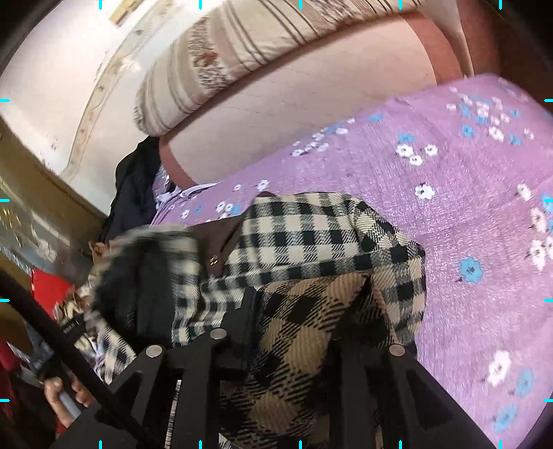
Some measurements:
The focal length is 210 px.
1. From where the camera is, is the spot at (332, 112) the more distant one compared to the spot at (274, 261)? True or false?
true
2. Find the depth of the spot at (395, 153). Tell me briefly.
About 21.9 cm.
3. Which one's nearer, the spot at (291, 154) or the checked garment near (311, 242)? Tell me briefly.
The checked garment near (311, 242), it seems.
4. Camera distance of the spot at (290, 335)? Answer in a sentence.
That's 8.6 cm.
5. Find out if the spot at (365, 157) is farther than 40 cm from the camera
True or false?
false
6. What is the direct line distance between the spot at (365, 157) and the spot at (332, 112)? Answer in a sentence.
It comes to 16.6 cm.
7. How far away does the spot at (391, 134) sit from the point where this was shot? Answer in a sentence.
The camera is 24.1 cm from the spot at (391, 134).
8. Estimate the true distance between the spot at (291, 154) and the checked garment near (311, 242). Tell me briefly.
Best guess: 22.9 cm.
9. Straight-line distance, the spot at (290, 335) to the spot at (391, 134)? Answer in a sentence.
It's about 29.1 cm.
